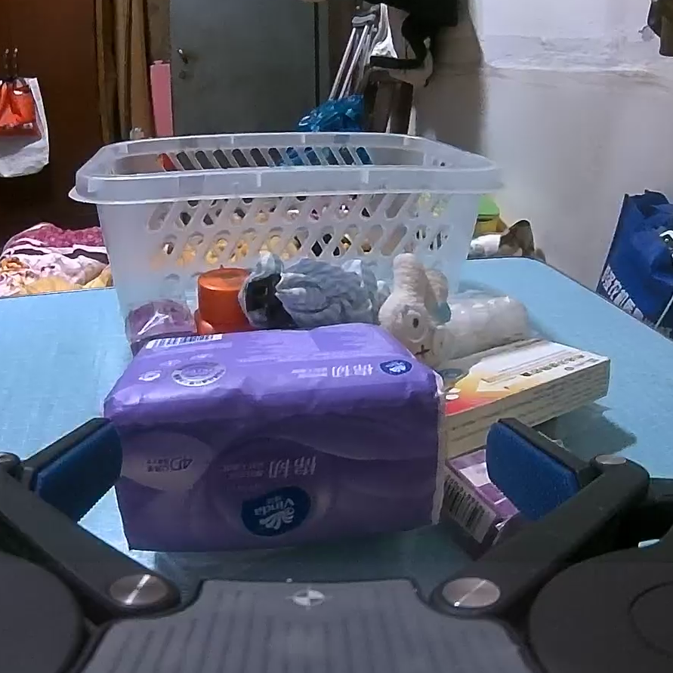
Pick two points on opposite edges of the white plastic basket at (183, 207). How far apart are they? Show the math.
Real size ≈ 24.9 cm
Edge pixels: (102, 229), (478, 198)
Apparent size = √((478 - 102)² + (229 - 198)²) = 377 px
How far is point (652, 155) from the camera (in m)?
0.84
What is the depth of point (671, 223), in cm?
74.6
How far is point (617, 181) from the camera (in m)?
0.94
